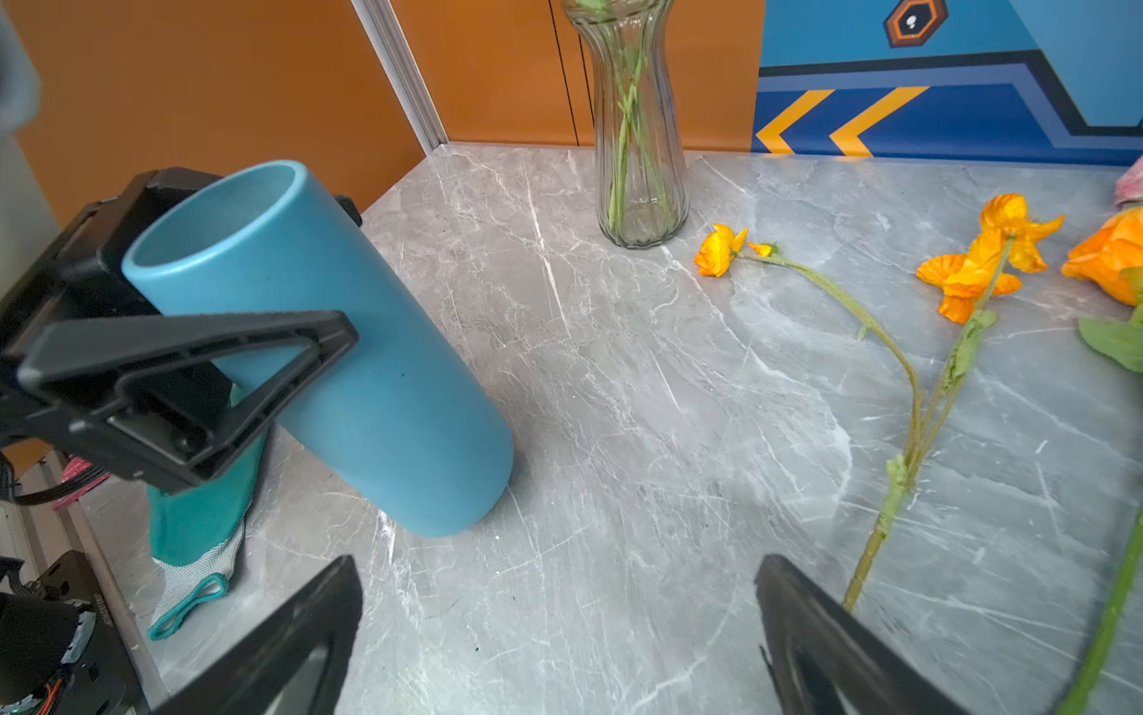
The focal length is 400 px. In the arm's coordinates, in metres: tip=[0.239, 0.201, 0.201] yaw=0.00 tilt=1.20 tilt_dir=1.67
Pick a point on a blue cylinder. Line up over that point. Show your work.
Blue cylinder: at (259, 244)
Spot straight below the gripper: (641, 661)
Offset right in the picture: about -0.097 m
Offset up in the picture: about 0.098 m
Picture right, in the arm's axes = (cos(yaw), sin(yaw)) = (cos(0.00), sin(0.00)) = (1.000, 0.000)
Picture up, in the arm's axes = (-sin(yaw), cos(yaw)) = (0.000, 1.000)
Move = offset right * picture right + offset up * picture up = -0.097 * (1.000, 0.000) + 0.098 * (0.000, 1.000) = (-0.097, 0.098) m
Target = tip + move = (0.239, 0.201) + (-0.097, 0.098) = (0.142, 0.299) m
Distance to move = sqrt((-0.097)^2 + 0.098^2) = 0.138 m
Already lined up (within 0.02 m)? 0.138 >= 0.02, so no
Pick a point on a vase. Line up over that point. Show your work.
Vase: at (640, 202)
Spot straight below the gripper: (641, 661)
Offset right in the picture: about 0.057 m
Offset up in the picture: about 0.348 m
Picture right, in the arm's axes = (cos(yaw), sin(yaw)) = (cos(0.00), sin(0.00)) = (1.000, 0.000)
Picture up, in the arm's axes = (-sin(yaw), cos(yaw)) = (0.000, 1.000)
Move = offset right * picture right + offset up * picture up = 0.057 * (1.000, 0.000) + 0.348 * (0.000, 1.000) = (0.057, 0.348) m
Target = tip + move = (0.239, 0.201) + (0.057, 0.348) = (0.296, 0.549) m
Distance to move = sqrt(0.057^2 + 0.348^2) = 0.353 m
Already lined up (within 0.02 m)? 0.353 >= 0.02, so no
